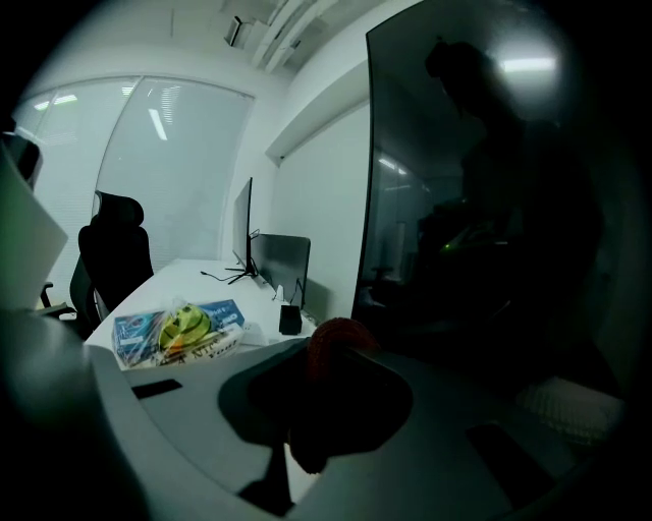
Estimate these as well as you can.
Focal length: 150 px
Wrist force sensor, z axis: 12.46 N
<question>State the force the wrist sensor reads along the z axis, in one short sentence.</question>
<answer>The wrist sensor reads 12.46 N along the z axis.</answer>
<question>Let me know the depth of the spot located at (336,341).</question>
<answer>3.7 in.</answer>
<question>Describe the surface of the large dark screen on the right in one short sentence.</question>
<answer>It is glossy and shows a dark reflection of a person.</answer>
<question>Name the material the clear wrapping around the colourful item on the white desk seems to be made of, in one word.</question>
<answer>Plastic</answer>
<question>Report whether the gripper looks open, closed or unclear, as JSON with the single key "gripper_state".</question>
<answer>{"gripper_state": "unclear"}</answer>
